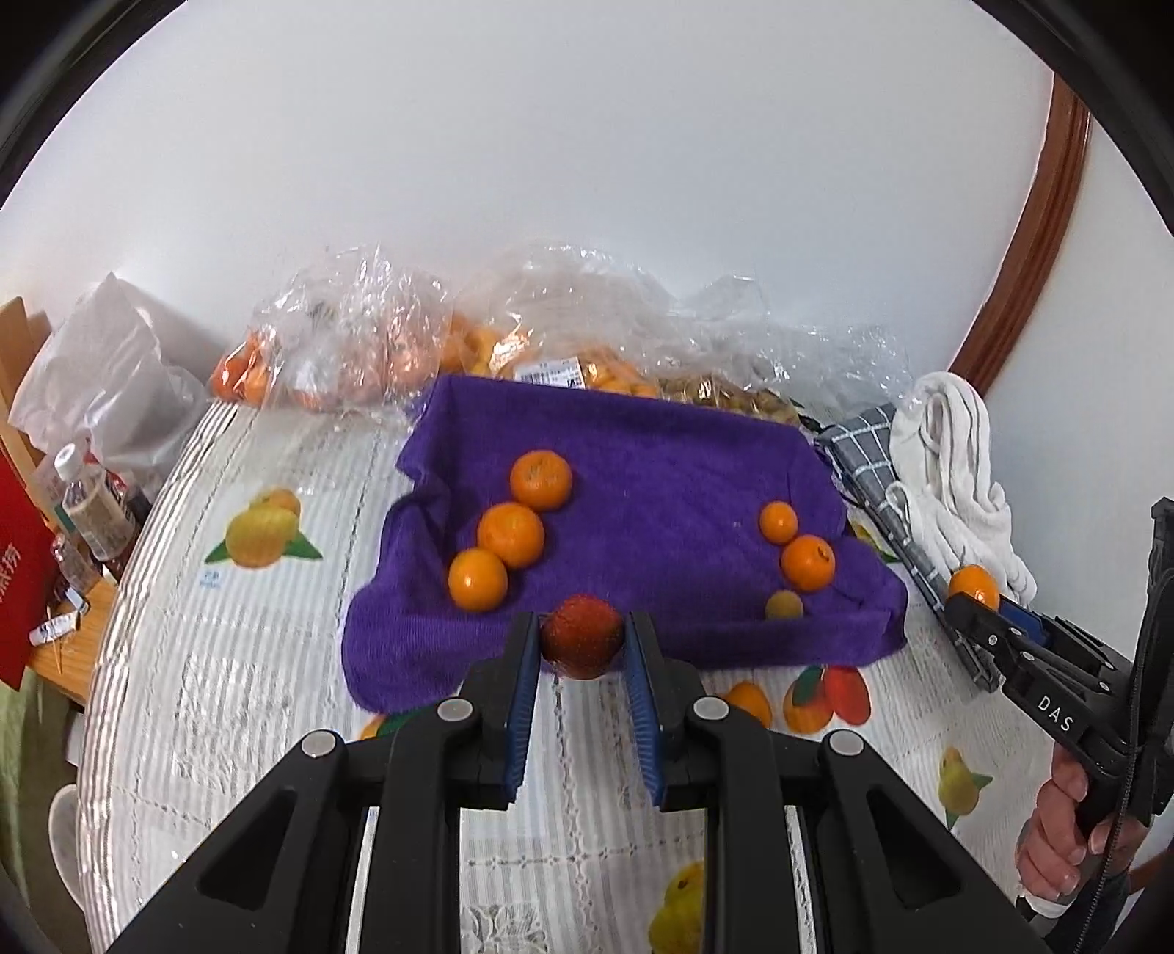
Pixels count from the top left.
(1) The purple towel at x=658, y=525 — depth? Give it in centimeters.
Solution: Around 32 cm.
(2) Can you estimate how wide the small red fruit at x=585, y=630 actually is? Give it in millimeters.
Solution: Around 20 mm.
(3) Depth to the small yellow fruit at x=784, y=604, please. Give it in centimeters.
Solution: Around 27 cm.
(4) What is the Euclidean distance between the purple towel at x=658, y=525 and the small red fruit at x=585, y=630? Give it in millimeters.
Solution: Around 210 mm.
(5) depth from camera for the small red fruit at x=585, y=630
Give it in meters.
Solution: Around 0.12 m.
